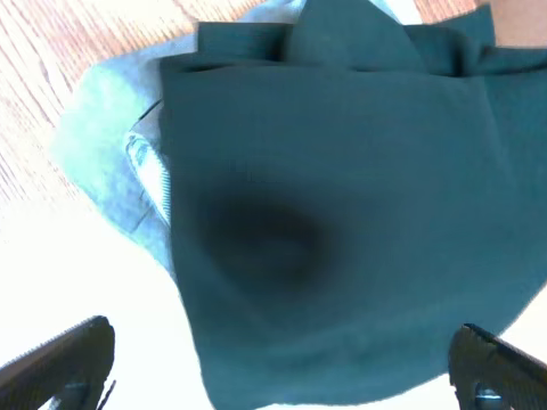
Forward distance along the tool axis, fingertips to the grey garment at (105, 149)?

17.9 centimetres

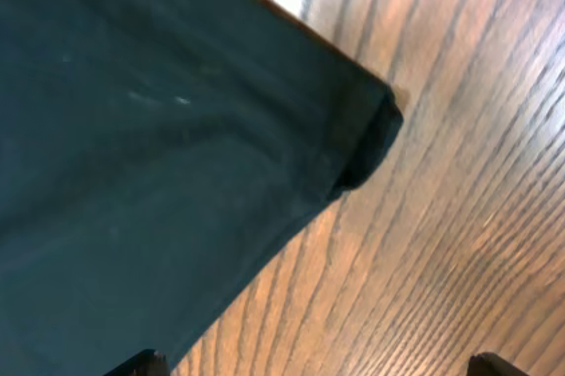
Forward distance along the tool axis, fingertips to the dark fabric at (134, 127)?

9.3 centimetres

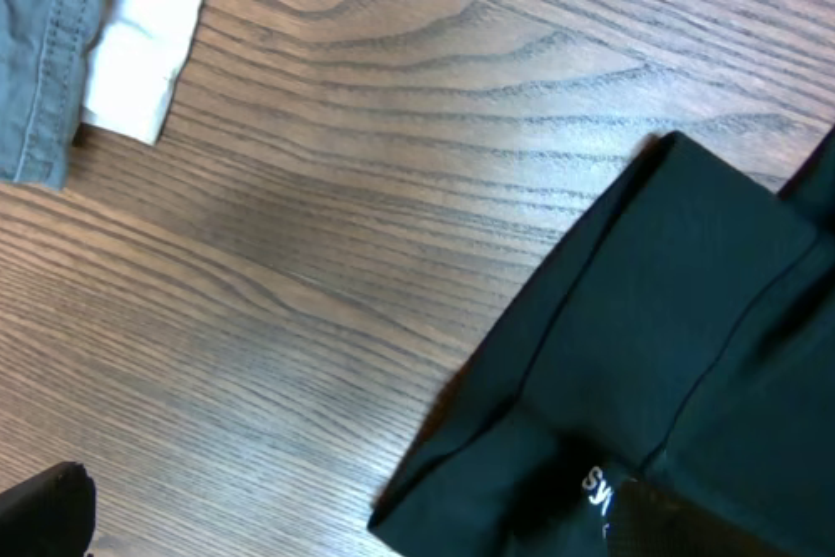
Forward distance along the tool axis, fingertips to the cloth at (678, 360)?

10.7 centimetres

